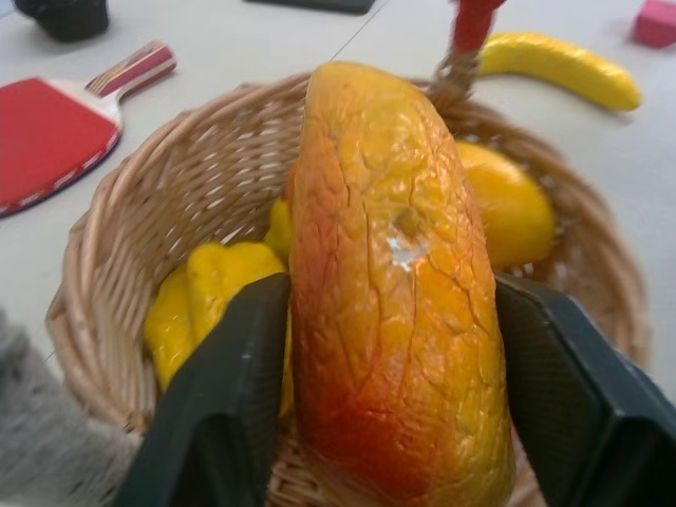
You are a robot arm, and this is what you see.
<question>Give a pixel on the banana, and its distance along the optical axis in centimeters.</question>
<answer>[560, 69], 37 cm</answer>
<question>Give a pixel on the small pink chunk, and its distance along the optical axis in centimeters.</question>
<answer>[655, 22], 41 cm</answer>
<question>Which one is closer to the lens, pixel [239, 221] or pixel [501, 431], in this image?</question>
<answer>pixel [501, 431]</answer>
